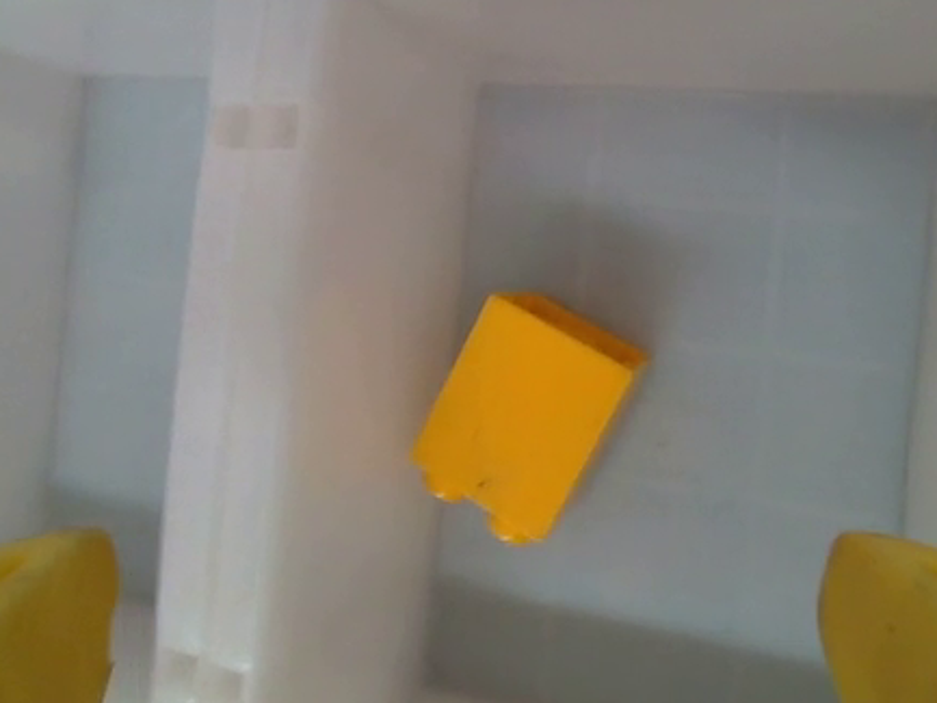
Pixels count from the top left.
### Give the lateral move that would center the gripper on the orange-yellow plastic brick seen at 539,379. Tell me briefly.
Looks like 0.5 inches right.

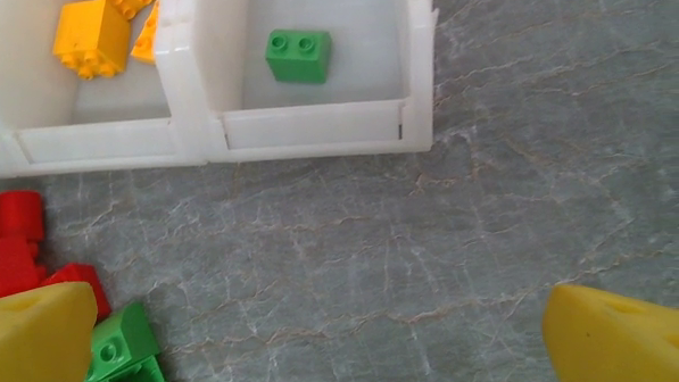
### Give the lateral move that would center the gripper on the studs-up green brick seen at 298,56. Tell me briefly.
Looks like 0.5 inches left.

